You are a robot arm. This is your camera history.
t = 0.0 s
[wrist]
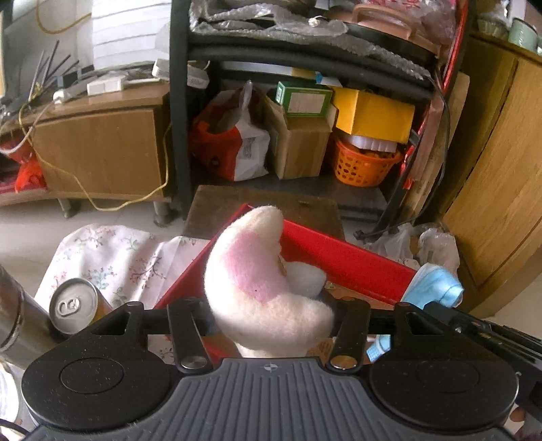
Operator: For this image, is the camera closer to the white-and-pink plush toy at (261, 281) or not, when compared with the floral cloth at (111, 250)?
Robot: yes
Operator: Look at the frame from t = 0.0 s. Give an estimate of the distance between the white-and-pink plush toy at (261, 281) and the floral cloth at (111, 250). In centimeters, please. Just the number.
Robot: 31.7
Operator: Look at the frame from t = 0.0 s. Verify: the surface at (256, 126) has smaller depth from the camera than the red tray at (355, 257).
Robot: no
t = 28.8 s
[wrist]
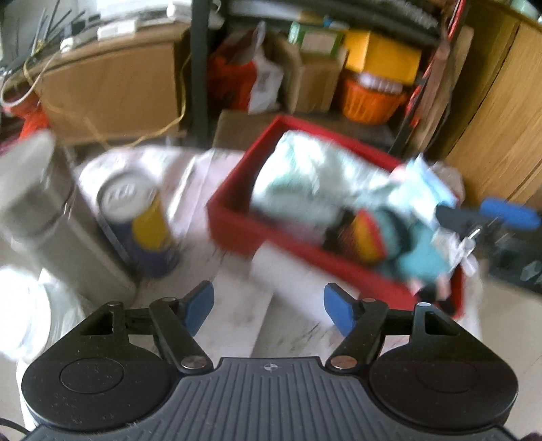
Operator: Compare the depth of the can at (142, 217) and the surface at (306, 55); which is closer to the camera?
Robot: can at (142, 217)
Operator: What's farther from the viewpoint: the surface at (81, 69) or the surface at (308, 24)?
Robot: surface at (308, 24)
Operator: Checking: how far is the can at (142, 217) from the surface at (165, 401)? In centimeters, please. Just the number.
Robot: 14.8
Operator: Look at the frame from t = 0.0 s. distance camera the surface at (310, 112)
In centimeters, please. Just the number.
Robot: 59.2
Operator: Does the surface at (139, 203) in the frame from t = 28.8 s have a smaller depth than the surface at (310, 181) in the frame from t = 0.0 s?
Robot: yes
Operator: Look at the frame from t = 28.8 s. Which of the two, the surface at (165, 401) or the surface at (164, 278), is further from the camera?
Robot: surface at (164, 278)
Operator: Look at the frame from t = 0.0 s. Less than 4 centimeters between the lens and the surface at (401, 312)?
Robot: no
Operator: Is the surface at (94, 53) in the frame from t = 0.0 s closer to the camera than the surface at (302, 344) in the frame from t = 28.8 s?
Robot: no
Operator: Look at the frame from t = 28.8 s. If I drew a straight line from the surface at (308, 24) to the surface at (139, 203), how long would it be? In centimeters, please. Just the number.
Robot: 61.2
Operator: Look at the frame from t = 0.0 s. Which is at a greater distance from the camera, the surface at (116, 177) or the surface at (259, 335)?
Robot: surface at (116, 177)
